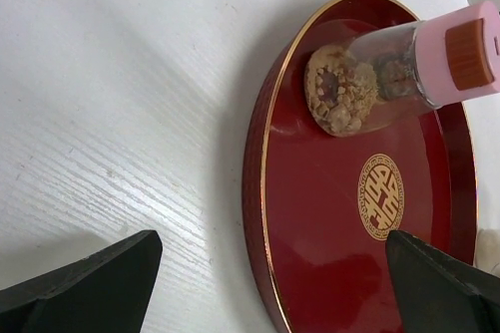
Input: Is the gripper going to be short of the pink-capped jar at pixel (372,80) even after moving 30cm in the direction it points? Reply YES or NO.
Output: NO
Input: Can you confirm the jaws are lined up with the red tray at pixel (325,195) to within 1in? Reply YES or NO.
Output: NO
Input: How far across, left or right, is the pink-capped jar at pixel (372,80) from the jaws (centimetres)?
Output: Right 5.6cm
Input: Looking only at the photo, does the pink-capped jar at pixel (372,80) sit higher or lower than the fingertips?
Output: Higher
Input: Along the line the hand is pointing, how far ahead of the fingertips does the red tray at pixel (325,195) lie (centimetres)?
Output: 8.7cm
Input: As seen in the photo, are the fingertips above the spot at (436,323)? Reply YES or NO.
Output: YES
